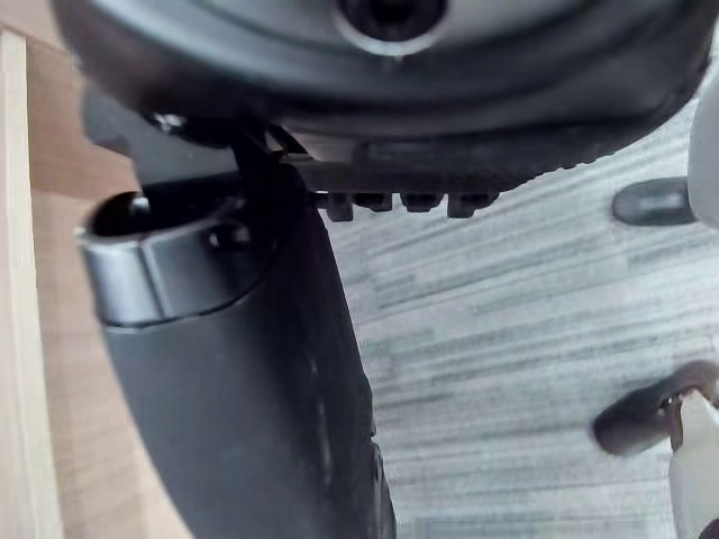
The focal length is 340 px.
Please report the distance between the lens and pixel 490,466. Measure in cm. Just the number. 58.2
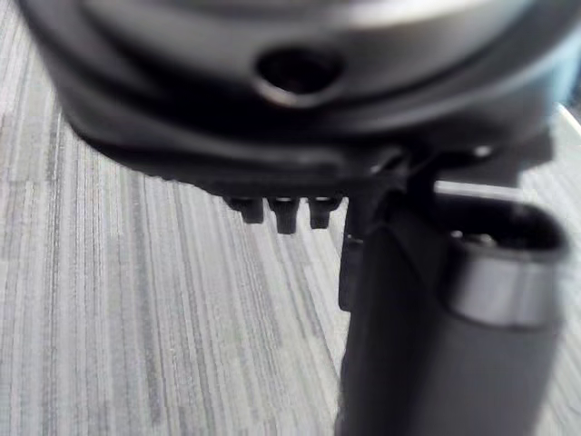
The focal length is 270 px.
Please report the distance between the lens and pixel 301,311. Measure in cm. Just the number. 55.0
